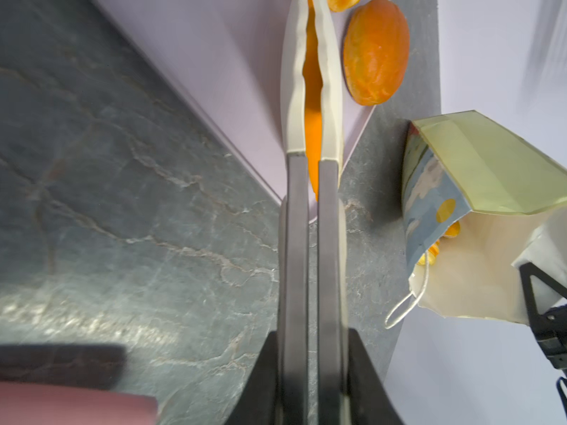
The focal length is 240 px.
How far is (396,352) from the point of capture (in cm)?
72.5

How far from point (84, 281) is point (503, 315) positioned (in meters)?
0.43

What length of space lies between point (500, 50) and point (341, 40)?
1.590ft

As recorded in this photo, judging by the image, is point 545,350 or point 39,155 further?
point 545,350

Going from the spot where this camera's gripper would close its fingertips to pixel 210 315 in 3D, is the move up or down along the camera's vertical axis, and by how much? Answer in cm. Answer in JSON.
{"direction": "down", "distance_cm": 2.5}

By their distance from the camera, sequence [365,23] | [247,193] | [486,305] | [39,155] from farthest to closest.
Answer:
[486,305] > [365,23] > [247,193] > [39,155]

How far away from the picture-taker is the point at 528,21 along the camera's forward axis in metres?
0.40

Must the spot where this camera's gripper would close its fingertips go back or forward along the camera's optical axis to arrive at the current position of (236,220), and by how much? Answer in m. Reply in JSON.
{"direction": "forward", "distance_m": 0.098}

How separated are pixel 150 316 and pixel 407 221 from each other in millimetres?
323

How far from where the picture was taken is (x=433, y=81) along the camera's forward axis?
49.1 centimetres

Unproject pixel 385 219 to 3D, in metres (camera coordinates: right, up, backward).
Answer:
(0.193, -0.013, -0.434)

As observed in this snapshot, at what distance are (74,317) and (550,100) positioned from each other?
840mm

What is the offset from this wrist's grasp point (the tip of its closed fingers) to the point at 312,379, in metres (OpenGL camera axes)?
(0.027, -0.140, -0.195)

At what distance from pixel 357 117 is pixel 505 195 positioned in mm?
177

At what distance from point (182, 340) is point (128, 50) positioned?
16.9 centimetres

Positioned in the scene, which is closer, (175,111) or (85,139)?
(85,139)

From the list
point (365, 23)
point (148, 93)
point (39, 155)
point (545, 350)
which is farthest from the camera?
point (545, 350)

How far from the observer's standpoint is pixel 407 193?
0.36 metres

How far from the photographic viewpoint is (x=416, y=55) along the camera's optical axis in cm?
39.2

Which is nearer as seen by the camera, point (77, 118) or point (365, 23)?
point (77, 118)

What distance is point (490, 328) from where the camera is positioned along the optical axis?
0.62m

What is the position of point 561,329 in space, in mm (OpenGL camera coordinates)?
(321, -127, -245)

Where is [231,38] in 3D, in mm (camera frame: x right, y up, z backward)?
(-32, 103, -155)

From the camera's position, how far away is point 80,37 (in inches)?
4.48

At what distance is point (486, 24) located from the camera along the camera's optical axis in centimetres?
43.5

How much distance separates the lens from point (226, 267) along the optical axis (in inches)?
7.68

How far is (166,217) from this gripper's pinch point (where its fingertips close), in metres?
0.11
